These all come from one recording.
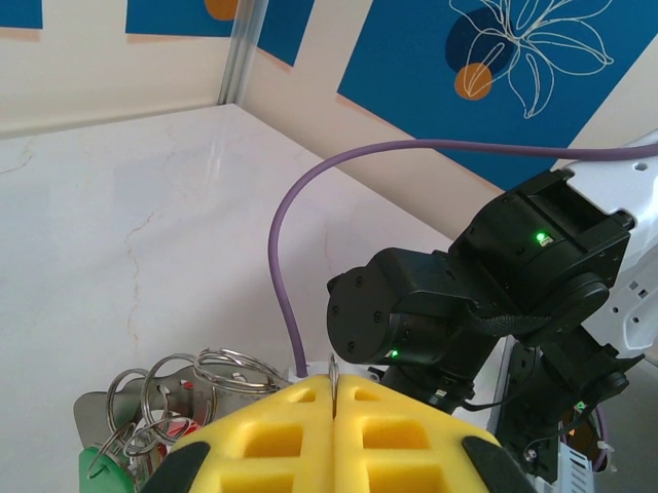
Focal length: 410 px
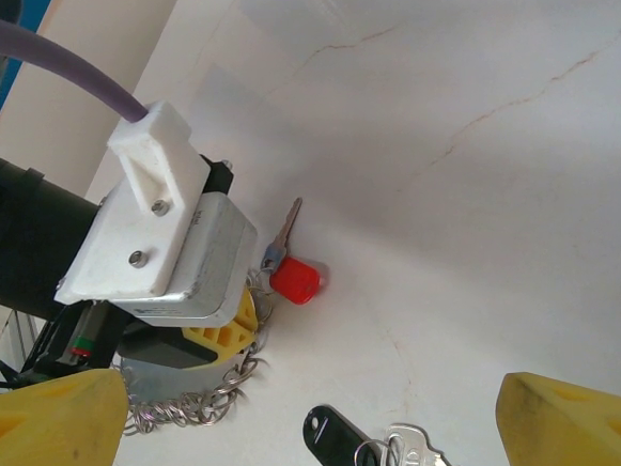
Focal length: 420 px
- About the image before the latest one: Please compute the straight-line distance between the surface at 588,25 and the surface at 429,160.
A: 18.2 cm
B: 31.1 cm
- B
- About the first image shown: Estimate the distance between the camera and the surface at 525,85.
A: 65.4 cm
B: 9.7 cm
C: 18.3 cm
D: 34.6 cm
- A
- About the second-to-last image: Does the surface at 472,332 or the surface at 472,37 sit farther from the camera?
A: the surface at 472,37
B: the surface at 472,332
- A
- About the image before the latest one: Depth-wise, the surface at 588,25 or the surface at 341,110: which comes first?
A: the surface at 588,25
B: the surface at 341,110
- A
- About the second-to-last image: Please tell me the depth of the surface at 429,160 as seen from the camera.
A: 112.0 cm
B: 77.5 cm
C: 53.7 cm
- B
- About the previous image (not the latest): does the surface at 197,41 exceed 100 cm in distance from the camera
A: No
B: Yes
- A
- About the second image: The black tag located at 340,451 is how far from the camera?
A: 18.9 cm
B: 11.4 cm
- A
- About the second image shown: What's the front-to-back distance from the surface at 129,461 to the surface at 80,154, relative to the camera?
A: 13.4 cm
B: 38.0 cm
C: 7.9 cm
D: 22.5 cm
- B
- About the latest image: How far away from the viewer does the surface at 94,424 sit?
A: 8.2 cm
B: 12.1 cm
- A
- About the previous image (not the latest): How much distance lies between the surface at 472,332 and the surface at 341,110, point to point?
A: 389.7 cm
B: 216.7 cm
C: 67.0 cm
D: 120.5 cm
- C
